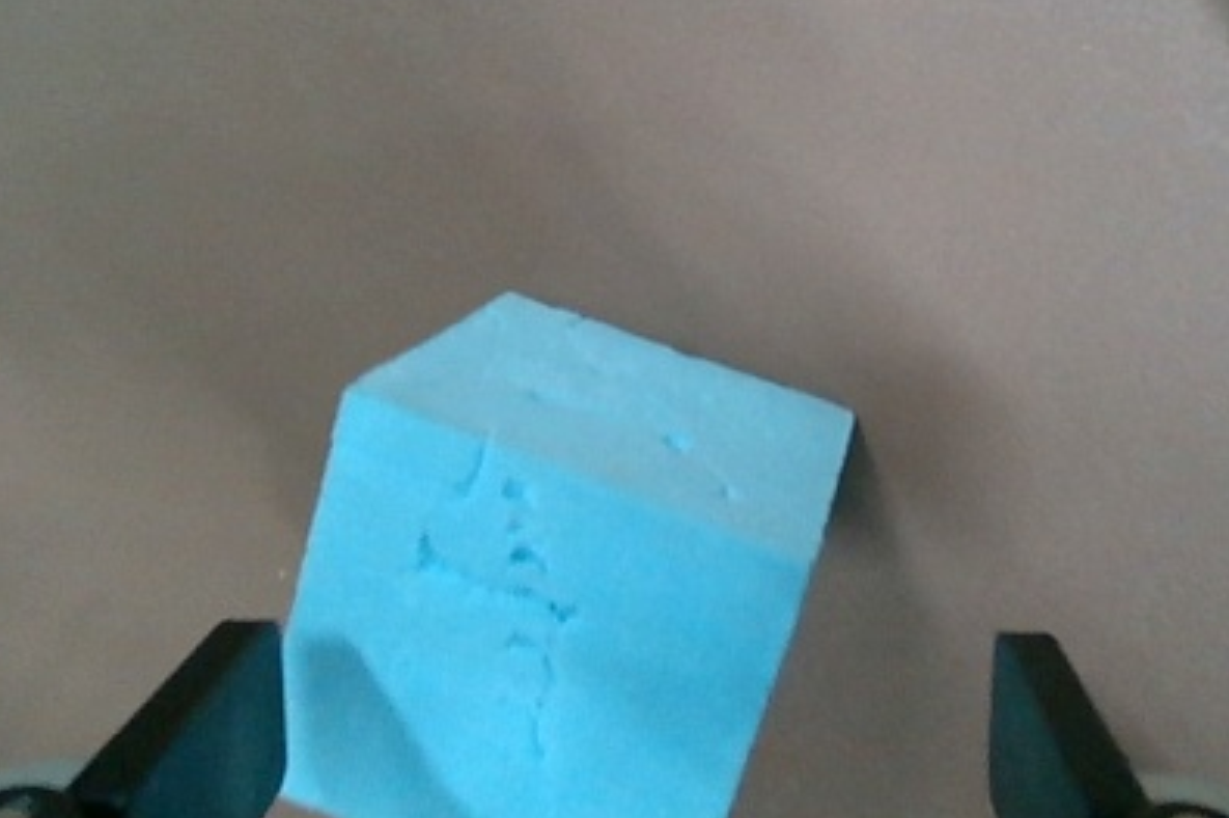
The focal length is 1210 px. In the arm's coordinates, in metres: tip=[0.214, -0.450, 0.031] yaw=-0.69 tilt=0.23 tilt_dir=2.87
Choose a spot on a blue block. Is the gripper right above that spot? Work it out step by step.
Blue block: at (567, 614)
Going straight down, the gripper lands at: (640, 692)
Gap right in the image ≈ -0.004 m
Gap up in the image ≈ 0.019 m
Image right, in the arm's axes = (cos(yaw), sin(yaw)) = (cos(-0.69), sin(-0.69)) = (0.771, -0.637)
Image up, in the arm's axes = (-sin(yaw), cos(yaw)) = (0.637, 0.771)
Move = gap right × image right + gap up × image up = -0.004 × (0.771, -0.637) + 0.019 × (0.637, 0.771) = (0.009, 0.017) m
Goal = tip + move = (0.214, -0.450) + (0.009, 0.017) = (0.223, -0.433) m
Distance to move = √(0.009² + 0.017²) = 0.019 m
Lined up (within 0.02 m)? 0.019 < 0.02, so yes
